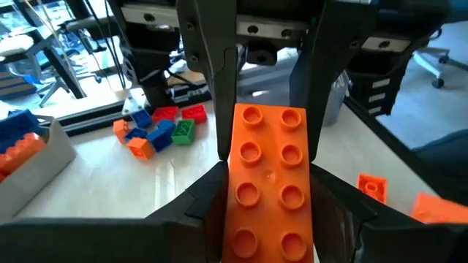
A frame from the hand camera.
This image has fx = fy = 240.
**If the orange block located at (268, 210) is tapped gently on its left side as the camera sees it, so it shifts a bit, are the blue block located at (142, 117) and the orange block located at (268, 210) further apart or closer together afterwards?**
further apart

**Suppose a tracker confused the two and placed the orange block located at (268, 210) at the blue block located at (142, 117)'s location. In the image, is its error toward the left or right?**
left

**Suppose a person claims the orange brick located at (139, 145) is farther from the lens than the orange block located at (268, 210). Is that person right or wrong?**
right

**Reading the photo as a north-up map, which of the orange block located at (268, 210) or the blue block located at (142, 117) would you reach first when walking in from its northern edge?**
the blue block

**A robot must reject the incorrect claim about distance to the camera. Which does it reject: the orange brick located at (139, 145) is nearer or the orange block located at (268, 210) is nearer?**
the orange brick is nearer

